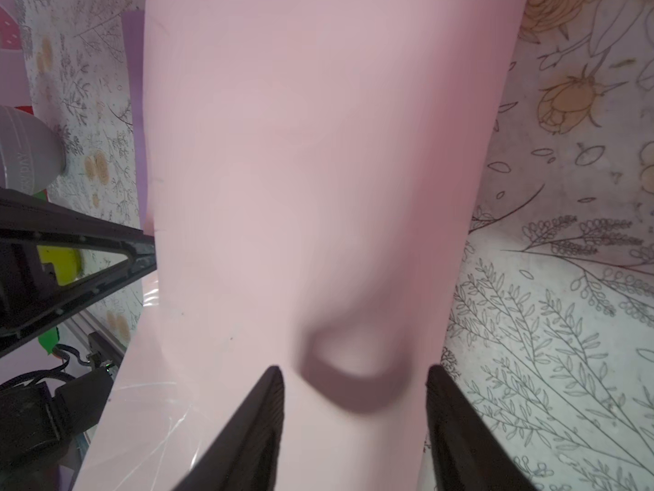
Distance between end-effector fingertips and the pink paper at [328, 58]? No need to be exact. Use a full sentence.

The straight-line distance between the gripper tips and the pink paper at [328, 58] is 9 centimetres.

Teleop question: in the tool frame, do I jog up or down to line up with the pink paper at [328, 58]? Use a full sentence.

To aim directly at the pink paper at [328, 58], the end effector must shift, in its own frame, up.

